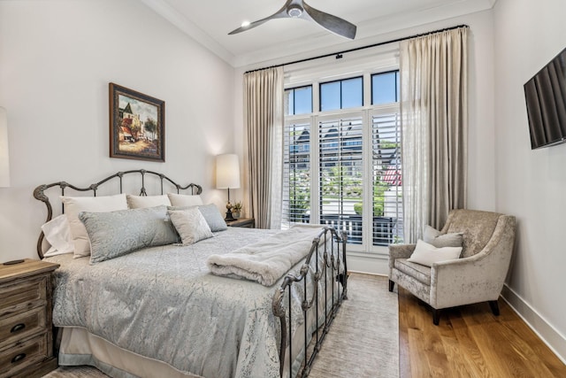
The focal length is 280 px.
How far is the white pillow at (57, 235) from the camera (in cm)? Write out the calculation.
Opposite edges: (58, 215), (64, 254)
Real span ≈ 31.2 cm
Apparent span = √((64 - 58)² + (254 - 215)²) = 39 px
Depth = focal length · real span / apparent span = 280 · 31.2 / 39 = 224.0 cm
